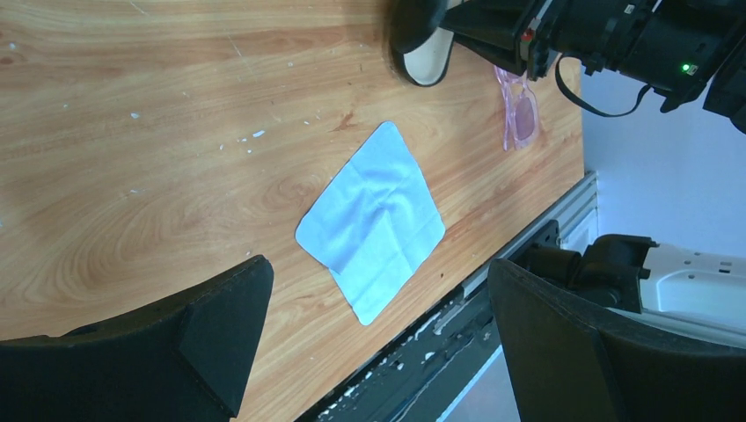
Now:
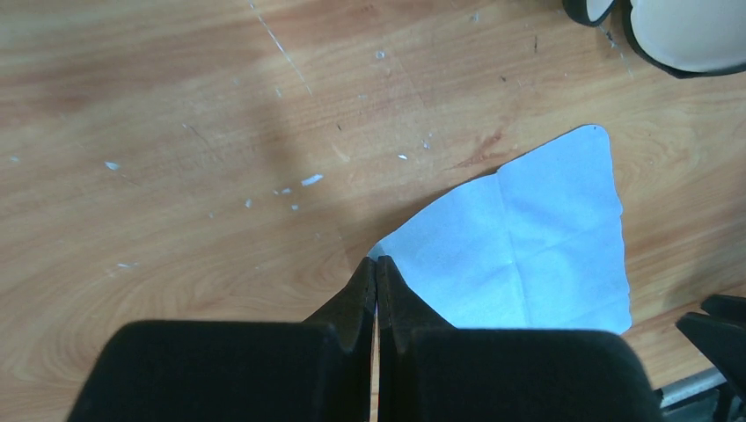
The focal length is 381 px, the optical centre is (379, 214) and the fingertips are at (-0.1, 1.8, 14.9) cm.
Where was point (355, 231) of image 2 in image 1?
[285, 169]
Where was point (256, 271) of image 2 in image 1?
[226, 196]
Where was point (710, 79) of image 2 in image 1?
[436, 94]
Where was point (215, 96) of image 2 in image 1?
[203, 77]
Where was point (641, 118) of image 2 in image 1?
[412, 110]
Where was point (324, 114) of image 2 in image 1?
[263, 94]
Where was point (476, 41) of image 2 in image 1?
[335, 63]
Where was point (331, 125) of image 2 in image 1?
[267, 101]
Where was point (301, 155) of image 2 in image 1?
[252, 117]
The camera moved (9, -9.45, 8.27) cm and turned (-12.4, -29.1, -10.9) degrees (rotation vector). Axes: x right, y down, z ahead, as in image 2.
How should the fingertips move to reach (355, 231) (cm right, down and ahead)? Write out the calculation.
In image 1: (285, 169)
Lens distortion: small
Without the rotation = (285, 169) rotated by (12.4, 29.1, 10.9) degrees = (502, 80)
Disparity in y = 80 - 231 = -151 px
Pixels from centre = 80 - 214 = -134 px
Depth = (focal length * move down - pixels from centre * move ahead) / disparity = (381 * (-9.45) - (-134) * 8.27) / (-151) = (-3600.45 - (-1108.18)) / (-151) = -2492.27 / (-151) = 16.5 cm
Right of the camera = (x - centre x) * depth / focal length = (355 - 379) * 16.5 / 381 = -1.0 cm
Down from the camera = (y - centre y) * depth / focal length = (231 - 214) * 16.5 / 381 = 0.7 cm
From the fingertips = (right, down, depth) - fingertips = (-1.0, 0.7, 16.5) - (-0.1, 1.8, 14.9) = (-0.9, -1.1, 1.6) cm
Between the fingers? no
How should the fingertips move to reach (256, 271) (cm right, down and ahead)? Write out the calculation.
In image 1: (226, 196)
Lens distortion: small
Without the rotation = (226, 196) rotated by (12.4, 29.1, 10.9) degrees = (439, 104)
Disparity in x = 439 - 256 = 183 px
Pixels from centre = 439 - 379 = 60 px
Depth = (focal length * move right - pixels from centre * move ahead) / disparity = (381 * 9 - 60 * 8.27) / 183 = (3429 - 496.2) / 183 = 2932.8 / 183 = 16.0 cm
Right of the camera = (x - centre x) * depth / focal length = (256 - 379) * 16.0 / 381 = -5.2 cm
Down from the camera = (y - centre y) * depth / focal length = (271 - 214) * 16.0 / 381 = 2.4 cm
From the fingertips = (right, down, depth) - fingertips = (-5.2, 2.4, 16.0) - (-0.1, 1.8, 14.9) = (-5.1, 0.6, 1.1) cm
Between the fingers? no
